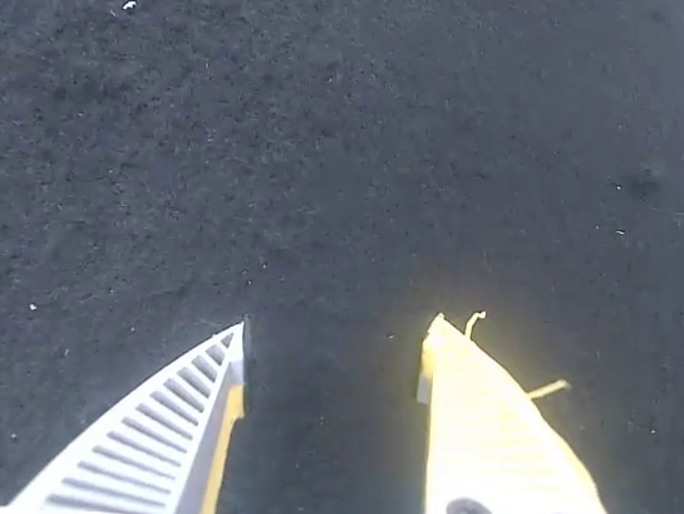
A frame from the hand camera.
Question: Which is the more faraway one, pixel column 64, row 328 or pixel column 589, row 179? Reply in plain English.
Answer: My answer is pixel column 589, row 179.

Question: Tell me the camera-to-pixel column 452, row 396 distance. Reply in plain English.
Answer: Roughly 4.1 inches.

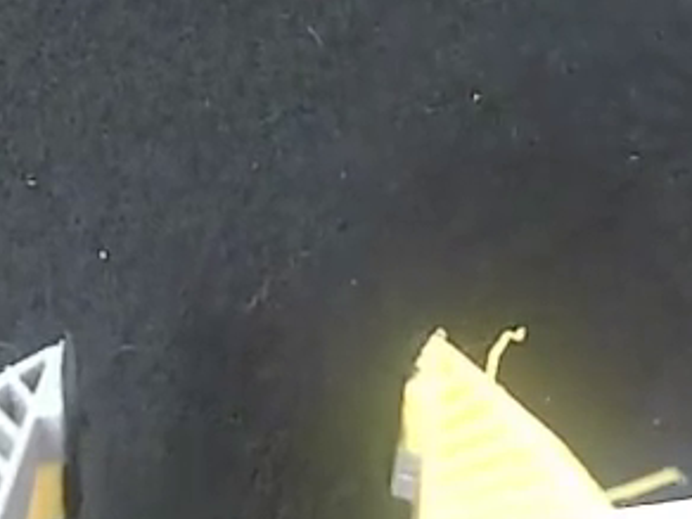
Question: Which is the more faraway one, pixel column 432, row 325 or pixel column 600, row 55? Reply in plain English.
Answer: My answer is pixel column 600, row 55.

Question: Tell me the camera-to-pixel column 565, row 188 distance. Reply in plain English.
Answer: Roughly 8.7 inches.

